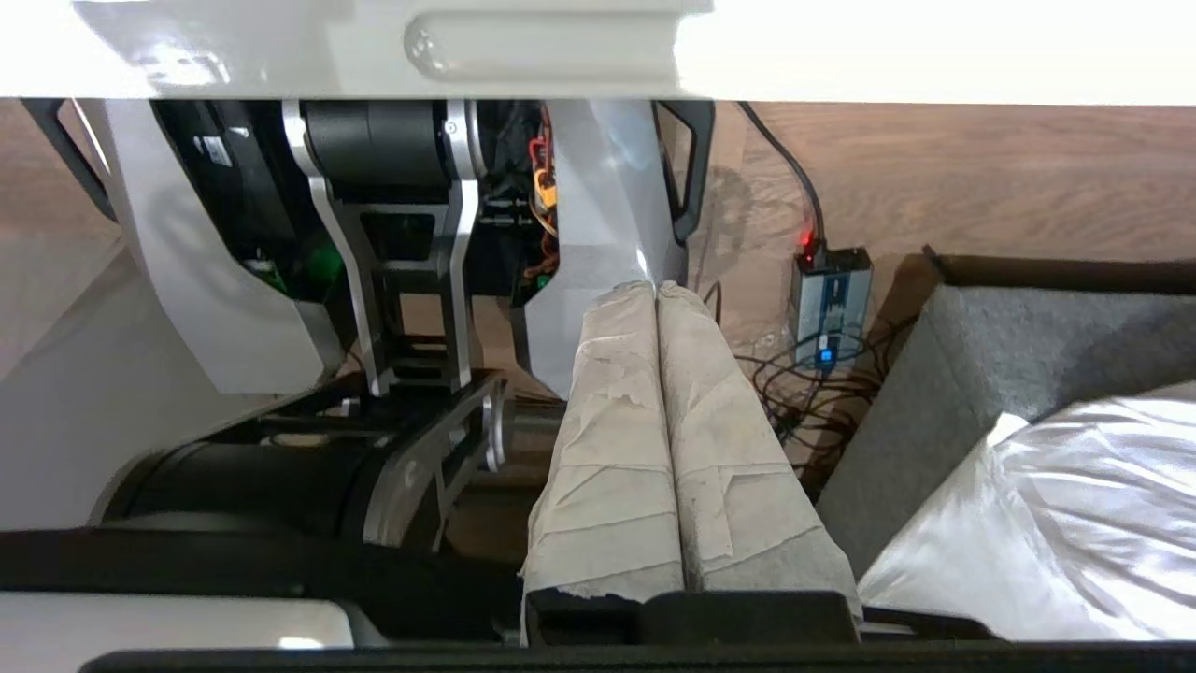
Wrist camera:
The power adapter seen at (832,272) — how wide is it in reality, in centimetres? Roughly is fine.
11

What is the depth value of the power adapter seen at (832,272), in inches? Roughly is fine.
32

